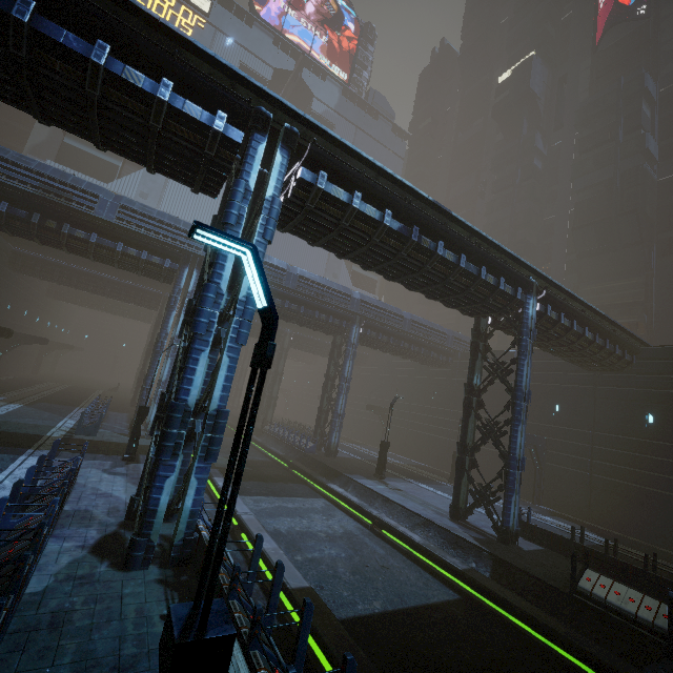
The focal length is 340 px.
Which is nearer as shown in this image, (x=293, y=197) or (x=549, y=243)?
(x=293, y=197)

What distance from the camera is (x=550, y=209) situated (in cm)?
4716

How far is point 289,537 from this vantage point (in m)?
13.3

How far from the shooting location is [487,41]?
64.9m

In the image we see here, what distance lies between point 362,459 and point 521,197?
4245 centimetres

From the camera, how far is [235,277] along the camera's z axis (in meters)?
11.5

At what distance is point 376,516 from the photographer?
15.8m

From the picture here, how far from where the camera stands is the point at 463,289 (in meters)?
14.7

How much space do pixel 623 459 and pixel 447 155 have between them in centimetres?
6639

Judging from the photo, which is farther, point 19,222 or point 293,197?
point 19,222

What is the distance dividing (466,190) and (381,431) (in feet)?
156

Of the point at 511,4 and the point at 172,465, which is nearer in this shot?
the point at 172,465

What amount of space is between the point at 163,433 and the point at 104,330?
7457 cm

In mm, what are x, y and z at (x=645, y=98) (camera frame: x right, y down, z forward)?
(35369, -27295, 38562)

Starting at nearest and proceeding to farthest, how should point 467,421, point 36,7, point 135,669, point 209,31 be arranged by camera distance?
point 135,669 < point 36,7 < point 467,421 < point 209,31

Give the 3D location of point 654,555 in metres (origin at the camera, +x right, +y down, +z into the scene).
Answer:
(11.98, 8.26, 12.67)

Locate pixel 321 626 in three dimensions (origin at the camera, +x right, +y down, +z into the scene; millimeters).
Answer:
(-334, 6349, 7375)

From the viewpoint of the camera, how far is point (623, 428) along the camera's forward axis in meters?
22.3

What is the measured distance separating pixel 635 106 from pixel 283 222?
5042 centimetres

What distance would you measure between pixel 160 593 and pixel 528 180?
58.7 metres

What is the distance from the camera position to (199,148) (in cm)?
912

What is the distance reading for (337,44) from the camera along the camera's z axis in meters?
61.2

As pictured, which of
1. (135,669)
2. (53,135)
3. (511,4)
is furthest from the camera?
(511,4)
